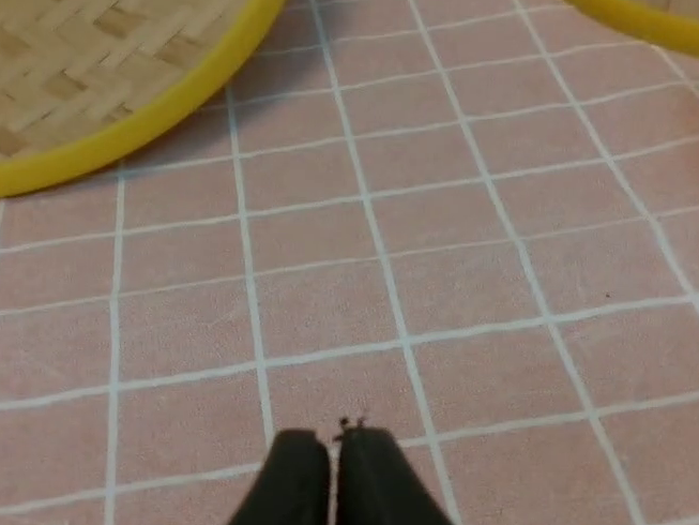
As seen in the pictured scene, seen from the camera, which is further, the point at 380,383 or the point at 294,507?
the point at 380,383

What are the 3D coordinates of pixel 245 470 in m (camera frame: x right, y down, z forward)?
(-0.030, 0.060, 0.279)

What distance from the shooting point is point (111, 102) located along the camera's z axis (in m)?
0.394

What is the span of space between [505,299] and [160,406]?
0.119m

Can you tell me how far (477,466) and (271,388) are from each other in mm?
68

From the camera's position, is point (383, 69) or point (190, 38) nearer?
point (190, 38)

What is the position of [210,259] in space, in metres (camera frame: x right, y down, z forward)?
(-0.050, -0.001, 0.347)

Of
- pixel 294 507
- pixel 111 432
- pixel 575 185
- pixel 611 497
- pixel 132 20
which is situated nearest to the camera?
pixel 294 507

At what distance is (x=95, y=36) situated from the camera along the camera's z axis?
17.11 inches

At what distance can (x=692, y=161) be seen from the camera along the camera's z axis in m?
0.374

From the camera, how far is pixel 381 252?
0.346 meters

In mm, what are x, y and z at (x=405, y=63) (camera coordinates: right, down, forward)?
(25, -90, 440)

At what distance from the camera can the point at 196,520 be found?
10.53 inches

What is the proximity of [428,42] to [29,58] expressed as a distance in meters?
0.183

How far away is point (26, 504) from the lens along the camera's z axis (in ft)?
0.896

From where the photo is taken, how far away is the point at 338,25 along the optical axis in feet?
1.537

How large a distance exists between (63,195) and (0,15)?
13.0 cm

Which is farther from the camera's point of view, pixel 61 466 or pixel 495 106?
pixel 495 106

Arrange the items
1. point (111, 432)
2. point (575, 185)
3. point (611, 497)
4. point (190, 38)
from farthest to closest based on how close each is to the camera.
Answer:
point (190, 38), point (575, 185), point (111, 432), point (611, 497)

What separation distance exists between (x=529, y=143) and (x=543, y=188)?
29mm

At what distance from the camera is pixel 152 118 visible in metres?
0.374

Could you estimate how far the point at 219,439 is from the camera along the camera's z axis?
0.288 meters

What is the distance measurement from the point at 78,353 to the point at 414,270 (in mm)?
117
